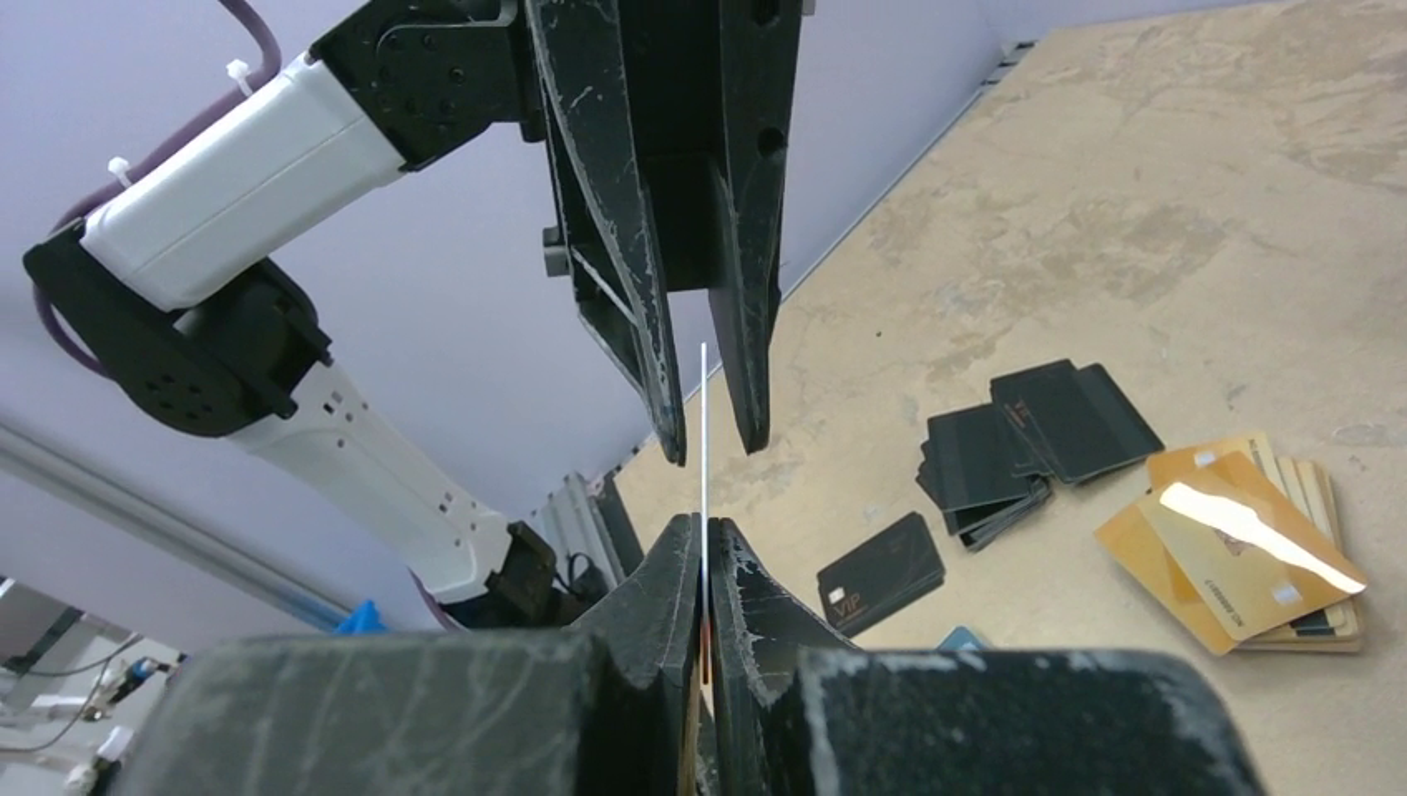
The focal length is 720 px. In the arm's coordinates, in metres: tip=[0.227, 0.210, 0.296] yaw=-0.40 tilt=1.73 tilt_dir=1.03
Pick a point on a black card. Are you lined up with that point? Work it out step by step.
Black card: pixel (886, 572)
Spot straight below the gripper: below the picture
Error right in the picture ≈ -0.077 m
Error up in the picture ≈ 0.223 m
Picture right, in the arm's axes = (cos(yaw), sin(yaw)) = (cos(-0.40), sin(-0.40)) = (0.921, -0.389)
Picture up, in the arm's axes = (-sin(yaw), cos(yaw)) = (0.389, 0.921)
Move = error right × picture right + error up × picture up = -0.077 × (0.921, -0.389) + 0.223 × (0.389, 0.921) = (0.016, 0.235) m
Goal = tip + move = (0.227, 0.210) + (0.016, 0.235) = (0.243, 0.445) m
Length of the move = √(0.016² + 0.235²) = 0.236 m
Lined up (within 0.02 m)? 0.236 ≥ 0.02, so no
